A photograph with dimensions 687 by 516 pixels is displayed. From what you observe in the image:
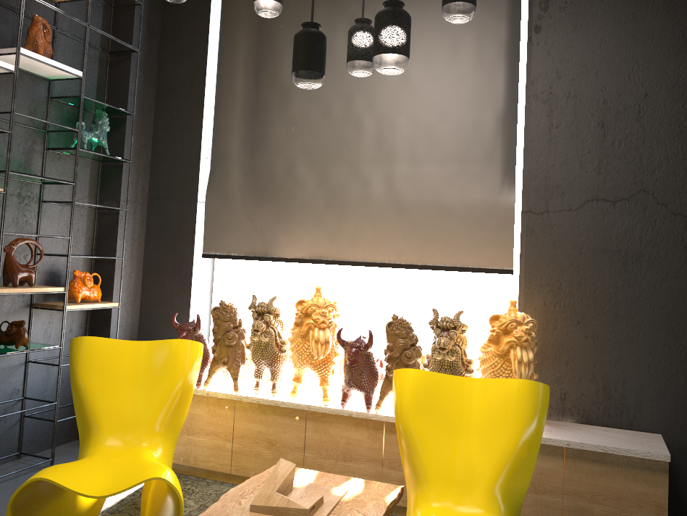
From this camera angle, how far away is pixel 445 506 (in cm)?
252

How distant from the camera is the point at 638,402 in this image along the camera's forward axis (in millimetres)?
3385

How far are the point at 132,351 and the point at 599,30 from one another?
304 cm

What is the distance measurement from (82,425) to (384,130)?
2.45 m

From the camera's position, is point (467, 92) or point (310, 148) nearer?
point (467, 92)

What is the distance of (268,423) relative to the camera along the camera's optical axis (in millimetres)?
3712

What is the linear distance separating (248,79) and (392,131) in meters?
1.17

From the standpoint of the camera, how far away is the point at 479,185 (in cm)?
391

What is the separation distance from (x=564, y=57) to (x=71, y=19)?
10.4ft

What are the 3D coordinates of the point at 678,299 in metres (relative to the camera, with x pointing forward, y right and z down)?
(3.32, 1.74, 0.22)

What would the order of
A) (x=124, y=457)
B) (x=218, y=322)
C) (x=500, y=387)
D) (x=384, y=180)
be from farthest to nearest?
1. (x=384, y=180)
2. (x=218, y=322)
3. (x=124, y=457)
4. (x=500, y=387)

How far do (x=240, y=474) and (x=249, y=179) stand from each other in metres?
1.95

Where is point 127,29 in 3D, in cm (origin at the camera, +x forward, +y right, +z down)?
(455, -156, -165)

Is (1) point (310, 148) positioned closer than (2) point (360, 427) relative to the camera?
No

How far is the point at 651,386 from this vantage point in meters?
3.36

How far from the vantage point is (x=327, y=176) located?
4.28 meters

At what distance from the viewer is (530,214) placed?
3.60m

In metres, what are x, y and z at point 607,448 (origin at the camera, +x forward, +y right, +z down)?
(3.04, 1.23, 0.89)

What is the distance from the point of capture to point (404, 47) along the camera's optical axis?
80.2 inches

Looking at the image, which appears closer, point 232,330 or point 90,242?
point 232,330

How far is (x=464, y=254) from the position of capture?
394 centimetres

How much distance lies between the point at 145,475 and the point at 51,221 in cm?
218

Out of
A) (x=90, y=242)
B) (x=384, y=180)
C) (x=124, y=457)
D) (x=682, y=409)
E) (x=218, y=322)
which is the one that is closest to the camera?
(x=124, y=457)
